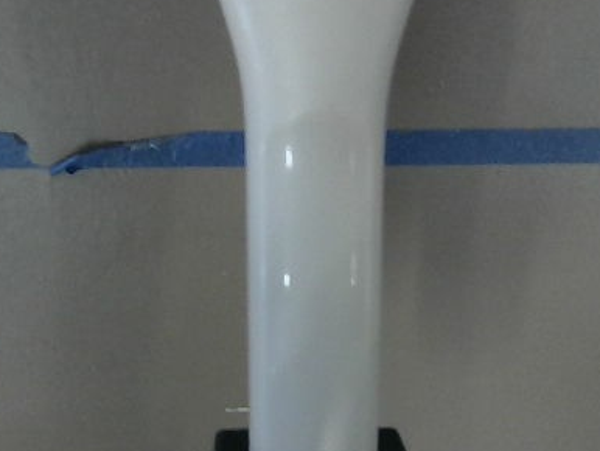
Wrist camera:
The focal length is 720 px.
(1) Quick one: depth of the surface at column 451, row 42 (cm)? No need to be exact. Answer in a sentence.
Solution: Looking through the camera, the surface at column 451, row 42 is about 17 centimetres away.
(2) Quick one: depth of the surface at column 537, row 234 (cm)? No need to be exact. Answer in a sentence.
Solution: Looking through the camera, the surface at column 537, row 234 is about 20 centimetres away.
(3) Quick one: depth of the surface at column 485, row 206 (cm)? No need to be exact. Answer in a sentence.
Solution: Looking through the camera, the surface at column 485, row 206 is about 20 centimetres away.
(4) Quick one: depth of the surface at column 176, row 367 (cm)? No need to be exact. Answer in a sentence.
Solution: Looking through the camera, the surface at column 176, row 367 is about 22 centimetres away.
(5) Quick one: depth of the surface at column 453, row 283 (cm)? No need to be exact. Answer in a sentence.
Solution: Looking through the camera, the surface at column 453, row 283 is about 21 centimetres away.
(6) Quick one: depth of the surface at column 0, row 72 (cm)? No need to be exact. Answer in a sentence.
Solution: Looking through the camera, the surface at column 0, row 72 is about 16 centimetres away.
(7) In this photo, does the surface at column 565, row 220 lie less than 10 centimetres from the point the shot was taken from?
Solution: no
(8) What is the distance between the surface at column 0, row 72 and the surface at column 453, row 283, measured point to point (cm)? No need to be exact. Answer in a sentence.
Solution: The surface at column 0, row 72 and the surface at column 453, row 283 sit about 13 centimetres from each other.
